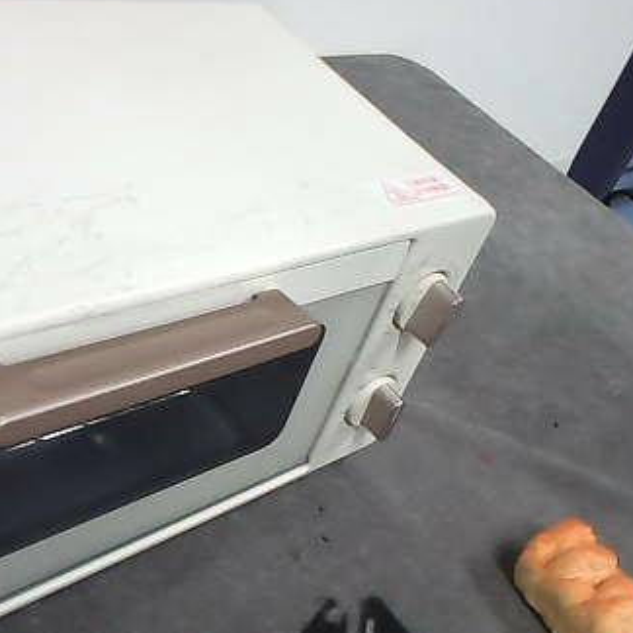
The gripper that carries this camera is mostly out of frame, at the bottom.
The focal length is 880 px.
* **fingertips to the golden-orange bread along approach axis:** 332 mm
